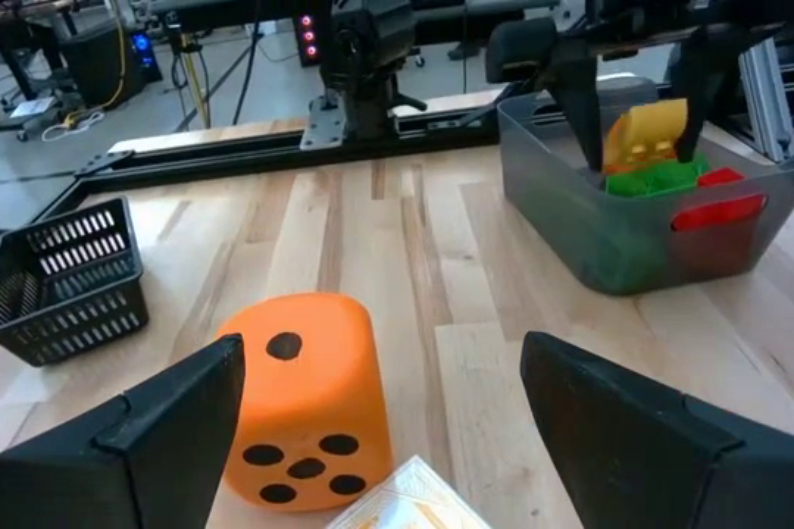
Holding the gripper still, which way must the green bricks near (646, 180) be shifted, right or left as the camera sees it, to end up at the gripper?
left
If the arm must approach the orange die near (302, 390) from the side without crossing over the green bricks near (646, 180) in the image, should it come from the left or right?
left
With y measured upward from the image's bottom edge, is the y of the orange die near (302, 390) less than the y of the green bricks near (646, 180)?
yes
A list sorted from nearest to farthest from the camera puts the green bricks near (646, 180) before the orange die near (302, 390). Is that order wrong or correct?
wrong
